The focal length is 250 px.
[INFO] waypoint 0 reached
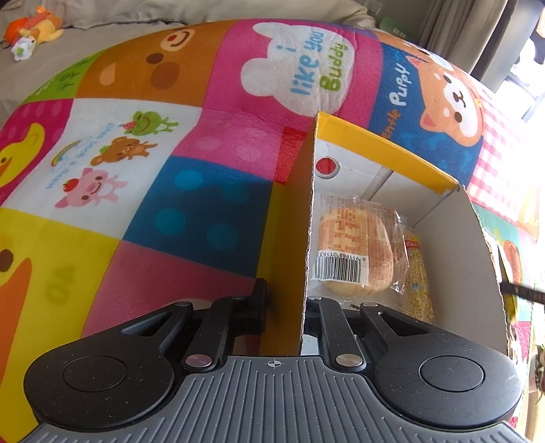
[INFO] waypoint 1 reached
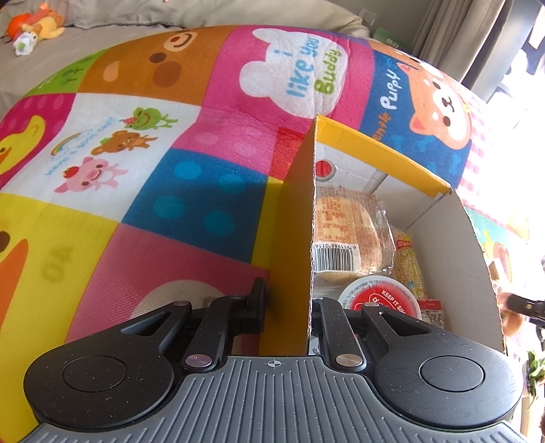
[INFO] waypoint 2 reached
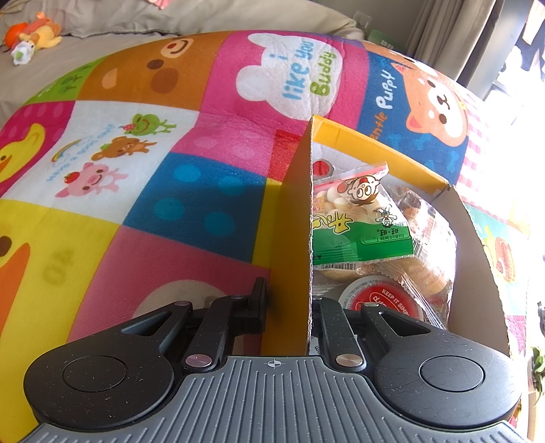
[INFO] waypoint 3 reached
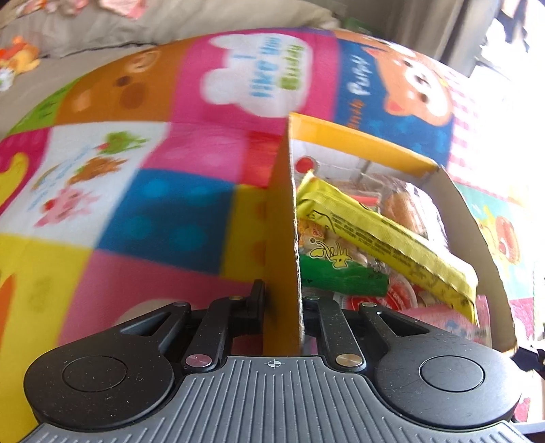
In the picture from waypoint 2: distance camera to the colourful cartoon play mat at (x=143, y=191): 19 cm
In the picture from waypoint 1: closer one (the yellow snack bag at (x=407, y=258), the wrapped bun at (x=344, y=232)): the wrapped bun
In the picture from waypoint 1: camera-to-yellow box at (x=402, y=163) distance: 20 cm
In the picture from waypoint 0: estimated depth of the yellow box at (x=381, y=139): 18 cm
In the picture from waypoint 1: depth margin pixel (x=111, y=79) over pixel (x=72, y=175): 7 cm
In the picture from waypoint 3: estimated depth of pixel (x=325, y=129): 19 cm
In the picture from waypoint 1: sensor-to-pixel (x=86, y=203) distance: 16 cm
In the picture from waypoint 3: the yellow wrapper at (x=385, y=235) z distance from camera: 13 cm
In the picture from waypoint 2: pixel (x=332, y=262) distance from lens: 14 cm
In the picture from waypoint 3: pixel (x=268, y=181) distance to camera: 25 cm
